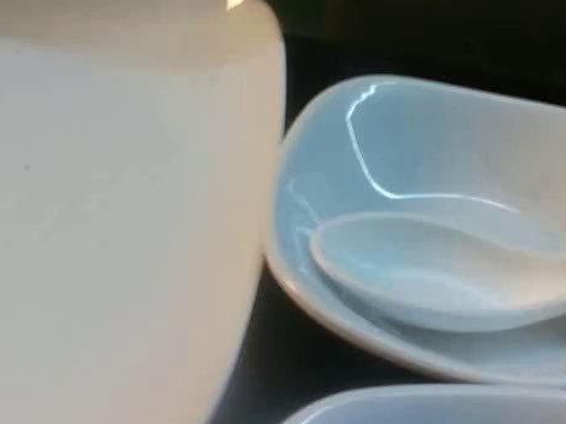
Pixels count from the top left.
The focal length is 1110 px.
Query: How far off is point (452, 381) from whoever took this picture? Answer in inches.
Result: Somewhere near 11.0 inches.
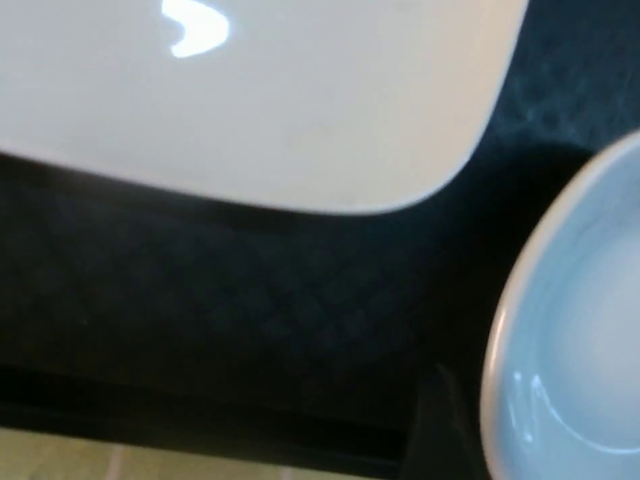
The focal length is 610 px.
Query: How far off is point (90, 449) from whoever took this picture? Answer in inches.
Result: Somewhere near 6.1 inches.
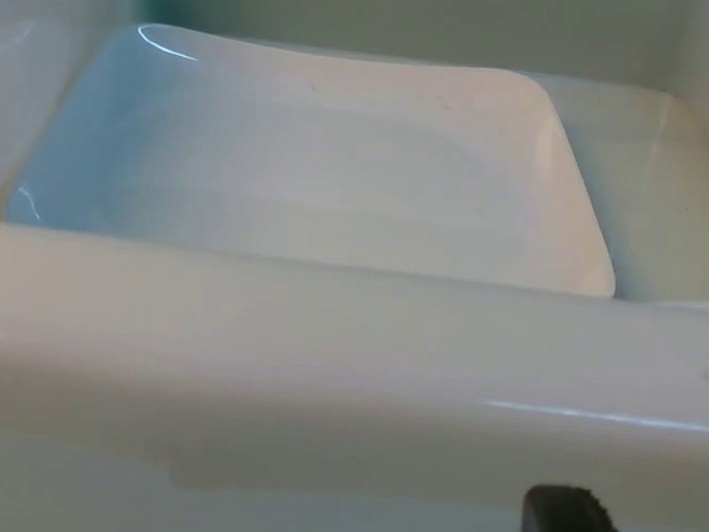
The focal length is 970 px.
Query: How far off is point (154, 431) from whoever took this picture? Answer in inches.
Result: Somewhere near 5.0 inches.
